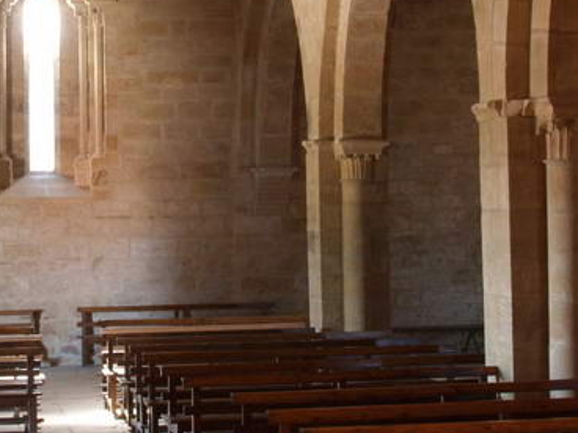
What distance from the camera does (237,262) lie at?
15750 millimetres

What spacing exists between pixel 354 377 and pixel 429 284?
335 inches

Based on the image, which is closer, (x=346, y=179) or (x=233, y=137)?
(x=346, y=179)

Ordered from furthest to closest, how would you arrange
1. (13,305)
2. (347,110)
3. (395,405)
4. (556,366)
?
(13,305), (347,110), (556,366), (395,405)

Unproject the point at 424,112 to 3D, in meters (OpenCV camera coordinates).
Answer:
(1.66, -1.28, 16.05)

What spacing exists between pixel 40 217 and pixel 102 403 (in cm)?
394

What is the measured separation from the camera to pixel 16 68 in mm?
15493

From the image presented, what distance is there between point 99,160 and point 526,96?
27.8 feet

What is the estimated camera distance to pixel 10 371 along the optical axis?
9.35m

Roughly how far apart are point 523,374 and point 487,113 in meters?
1.55

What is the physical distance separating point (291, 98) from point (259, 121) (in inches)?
18.6

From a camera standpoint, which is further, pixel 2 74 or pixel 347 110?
pixel 2 74

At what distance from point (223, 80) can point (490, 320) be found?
26.9 ft

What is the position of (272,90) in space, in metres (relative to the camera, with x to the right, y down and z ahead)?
(-0.19, -1.48, 15.30)

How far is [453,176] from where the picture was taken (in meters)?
16.2

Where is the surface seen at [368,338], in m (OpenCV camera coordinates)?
(0.59, 0.90, 9.89)

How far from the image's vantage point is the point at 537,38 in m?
7.50

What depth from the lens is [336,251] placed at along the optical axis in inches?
484

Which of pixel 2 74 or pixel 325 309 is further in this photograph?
pixel 2 74

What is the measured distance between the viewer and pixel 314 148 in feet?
40.1

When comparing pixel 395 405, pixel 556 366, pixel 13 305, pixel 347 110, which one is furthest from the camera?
pixel 13 305

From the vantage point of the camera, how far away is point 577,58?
749cm

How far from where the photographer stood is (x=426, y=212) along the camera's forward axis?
635 inches
